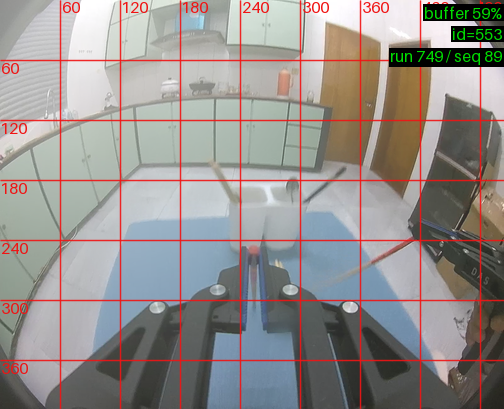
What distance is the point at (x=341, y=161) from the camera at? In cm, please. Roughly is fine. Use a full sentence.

Along the camera's viewing axis, the point at (x=341, y=161) is 262 cm out.

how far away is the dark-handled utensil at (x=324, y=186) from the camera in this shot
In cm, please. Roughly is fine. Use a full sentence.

The camera sees the dark-handled utensil at (x=324, y=186) at a depth of 32 cm.

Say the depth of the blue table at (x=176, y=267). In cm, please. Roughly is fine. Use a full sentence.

Relative to the camera, the blue table at (x=176, y=267) sits at a depth of 34 cm.

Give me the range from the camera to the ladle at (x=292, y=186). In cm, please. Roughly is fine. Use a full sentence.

From the viewpoint of this photo, the ladle at (x=292, y=186) is 39 cm away.

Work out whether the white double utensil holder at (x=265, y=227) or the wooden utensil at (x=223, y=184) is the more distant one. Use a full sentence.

Comparing how far the white double utensil holder at (x=265, y=227) and the wooden utensil at (x=223, y=184) are from the camera, the farther is the white double utensil holder.

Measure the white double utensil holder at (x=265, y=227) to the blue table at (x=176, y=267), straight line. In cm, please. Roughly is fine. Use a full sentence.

The white double utensil holder at (x=265, y=227) and the blue table at (x=176, y=267) are 19 cm apart.

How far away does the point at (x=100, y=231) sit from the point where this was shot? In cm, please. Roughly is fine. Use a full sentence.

Looking through the camera, the point at (x=100, y=231) is about 107 cm away.

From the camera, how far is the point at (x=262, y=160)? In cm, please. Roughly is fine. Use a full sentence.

The distance from the camera to the point at (x=262, y=160) is 206 cm.

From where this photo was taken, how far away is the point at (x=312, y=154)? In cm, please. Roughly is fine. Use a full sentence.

The z-distance from the camera to the point at (x=312, y=154) is 201 cm.

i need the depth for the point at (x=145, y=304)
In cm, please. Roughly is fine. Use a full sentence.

Relative to the camera, the point at (x=145, y=304) sits at a depth of 27 cm.

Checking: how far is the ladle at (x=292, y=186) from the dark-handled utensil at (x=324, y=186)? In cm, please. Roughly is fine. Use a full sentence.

The actual distance between the ladle at (x=292, y=186) and the dark-handled utensil at (x=324, y=186) is close to 8 cm.

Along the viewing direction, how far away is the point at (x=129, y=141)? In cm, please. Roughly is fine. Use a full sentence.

In camera coordinates, the point at (x=129, y=141) has a depth of 170 cm.

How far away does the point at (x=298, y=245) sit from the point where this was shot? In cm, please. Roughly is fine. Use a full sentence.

Seen from the camera, the point at (x=298, y=245) lies at a depth of 42 cm.

